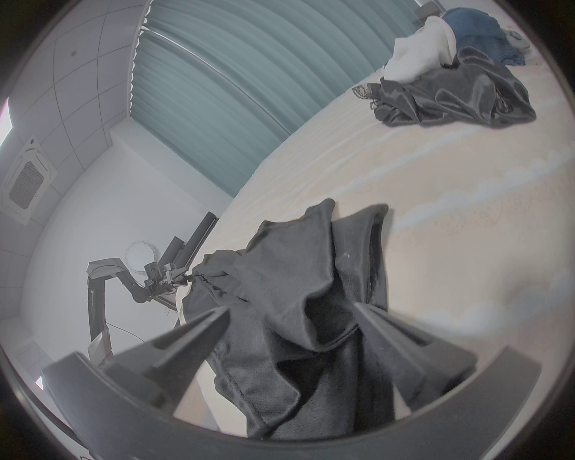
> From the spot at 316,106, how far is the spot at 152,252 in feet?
9.3 feet
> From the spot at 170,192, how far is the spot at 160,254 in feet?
3.2 feet
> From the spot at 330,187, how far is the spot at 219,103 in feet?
6.2 feet
